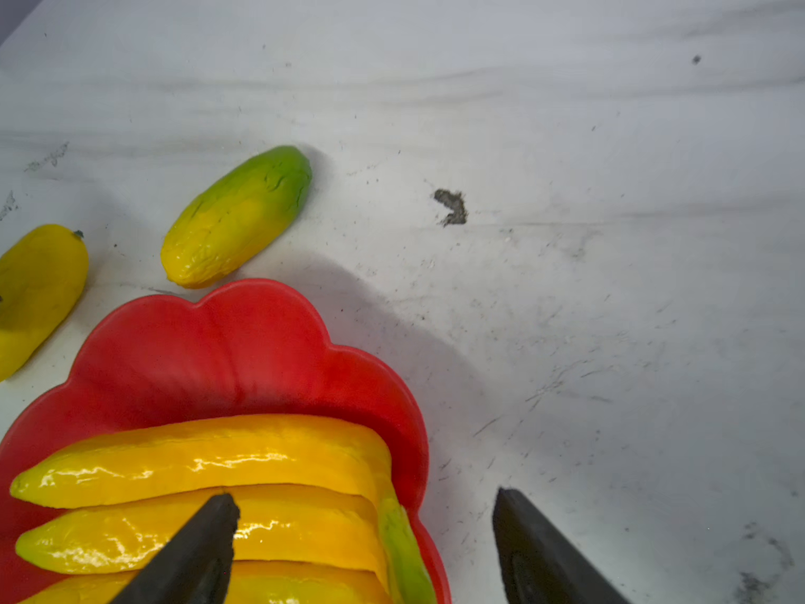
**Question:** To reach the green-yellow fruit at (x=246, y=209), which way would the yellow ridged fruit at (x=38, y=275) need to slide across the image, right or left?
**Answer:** right

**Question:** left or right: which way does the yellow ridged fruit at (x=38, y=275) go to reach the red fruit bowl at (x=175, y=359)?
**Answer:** right

